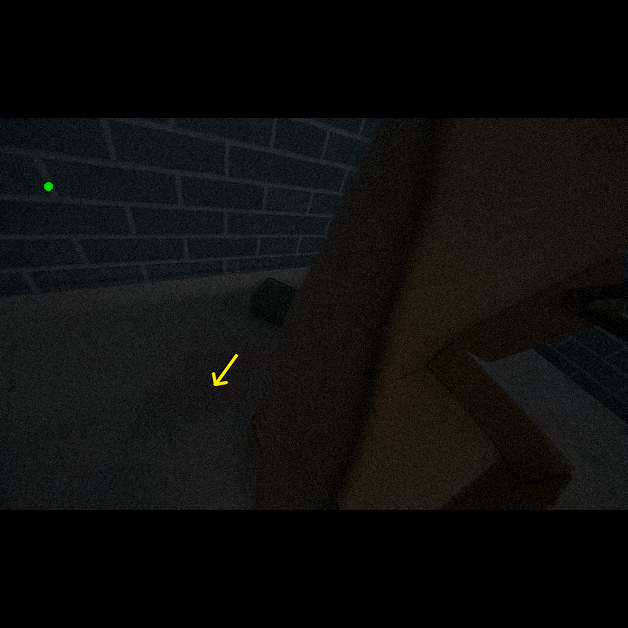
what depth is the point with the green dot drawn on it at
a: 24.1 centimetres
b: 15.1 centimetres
a
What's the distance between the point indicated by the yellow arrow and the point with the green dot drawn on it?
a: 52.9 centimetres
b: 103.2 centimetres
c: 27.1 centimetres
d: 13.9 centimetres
c
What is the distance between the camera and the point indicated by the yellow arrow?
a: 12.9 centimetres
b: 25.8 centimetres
b
